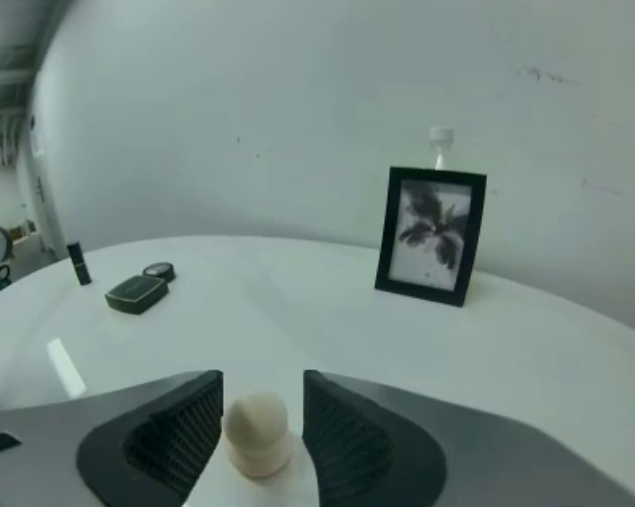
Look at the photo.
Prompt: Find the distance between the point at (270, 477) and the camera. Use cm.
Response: approx. 12.4 centimeters

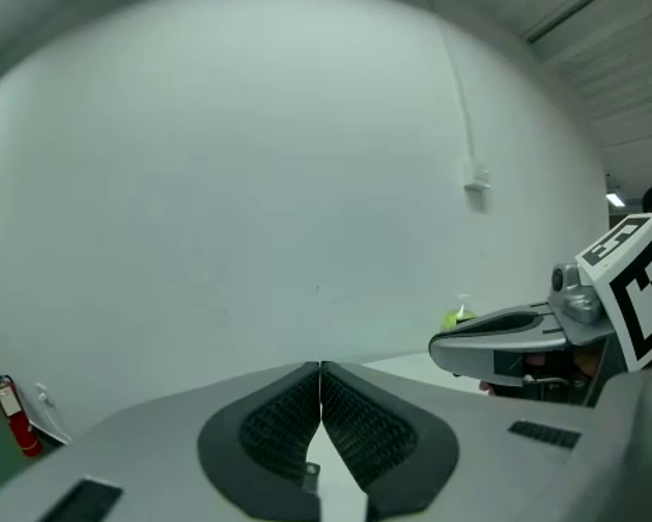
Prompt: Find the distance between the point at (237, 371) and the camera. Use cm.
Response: approx. 53.2 centimeters

